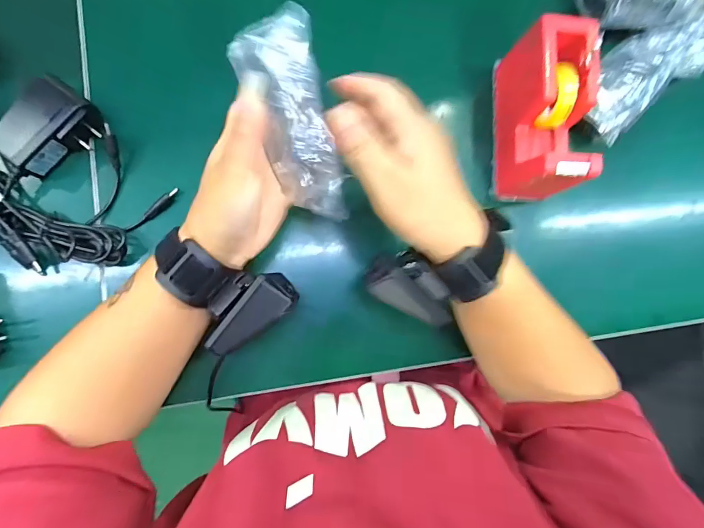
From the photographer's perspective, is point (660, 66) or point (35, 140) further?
point (660, 66)

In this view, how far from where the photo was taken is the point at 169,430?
50.9 cm

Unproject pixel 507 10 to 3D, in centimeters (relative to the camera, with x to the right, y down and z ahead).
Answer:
(15.1, -24.6, 36.7)

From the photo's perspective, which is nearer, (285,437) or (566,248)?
(285,437)

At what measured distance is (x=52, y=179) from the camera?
1.026 feet

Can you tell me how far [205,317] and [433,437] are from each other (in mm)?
178

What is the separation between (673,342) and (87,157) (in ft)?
2.503

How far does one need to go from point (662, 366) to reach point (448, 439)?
52.7cm

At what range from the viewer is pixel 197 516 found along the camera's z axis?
0.682 ft

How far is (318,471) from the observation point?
0.242 meters

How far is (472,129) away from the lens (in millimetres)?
374

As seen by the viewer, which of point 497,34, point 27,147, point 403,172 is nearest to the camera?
point 403,172

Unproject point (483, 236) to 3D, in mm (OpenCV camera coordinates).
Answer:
(81, -17, 233)

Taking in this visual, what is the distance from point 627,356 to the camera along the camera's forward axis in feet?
2.106

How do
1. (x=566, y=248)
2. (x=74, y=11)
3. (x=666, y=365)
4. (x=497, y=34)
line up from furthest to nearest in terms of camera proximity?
(x=566, y=248) → (x=666, y=365) → (x=497, y=34) → (x=74, y=11)

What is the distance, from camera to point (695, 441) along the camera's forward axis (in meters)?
0.531

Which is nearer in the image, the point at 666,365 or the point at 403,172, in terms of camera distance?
the point at 403,172

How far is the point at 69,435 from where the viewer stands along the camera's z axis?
242mm

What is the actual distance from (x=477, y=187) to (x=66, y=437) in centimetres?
36.9

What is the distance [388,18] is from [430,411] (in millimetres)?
354

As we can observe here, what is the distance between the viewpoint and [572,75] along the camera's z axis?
0.288m

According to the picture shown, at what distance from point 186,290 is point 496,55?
354 mm

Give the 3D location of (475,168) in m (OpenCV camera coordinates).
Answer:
(0.119, -0.092, 0.367)
